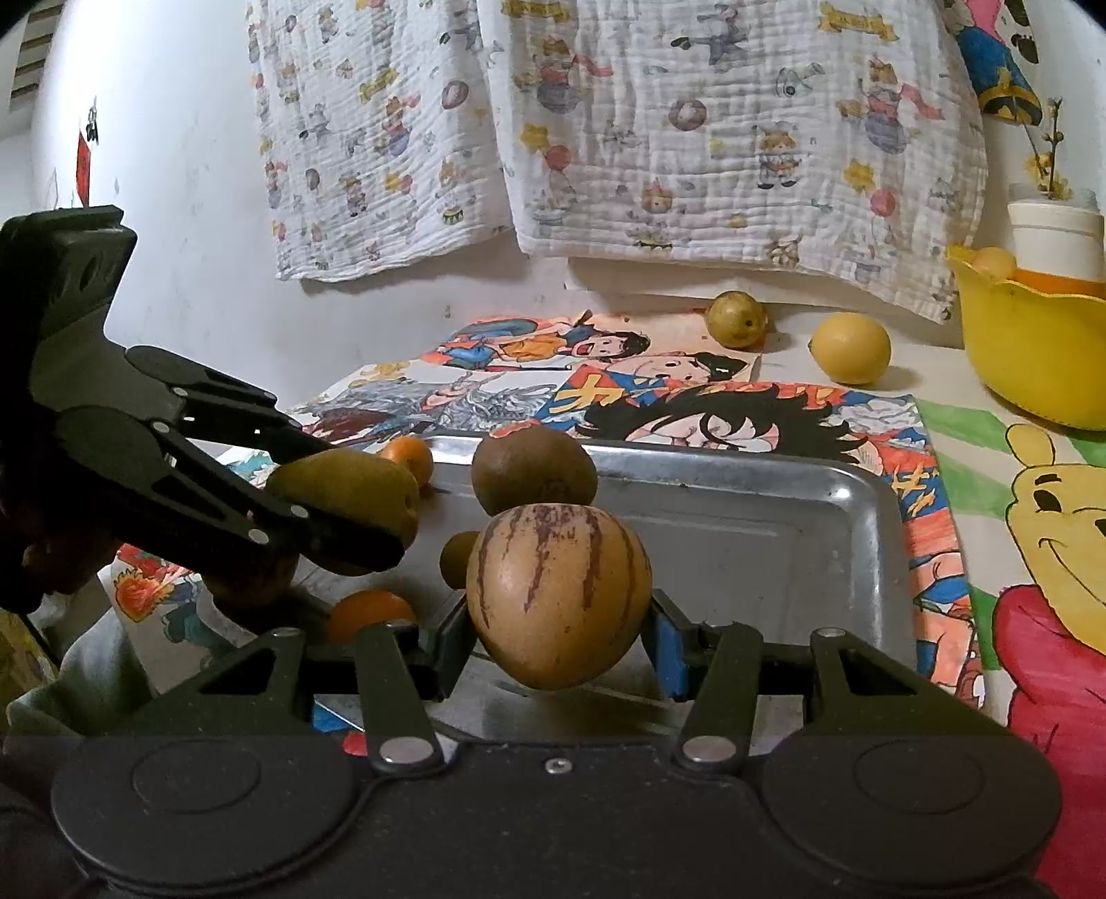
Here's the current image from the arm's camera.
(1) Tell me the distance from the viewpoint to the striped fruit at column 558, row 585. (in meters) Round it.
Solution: 0.11
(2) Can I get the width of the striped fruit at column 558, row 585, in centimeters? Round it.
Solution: 4
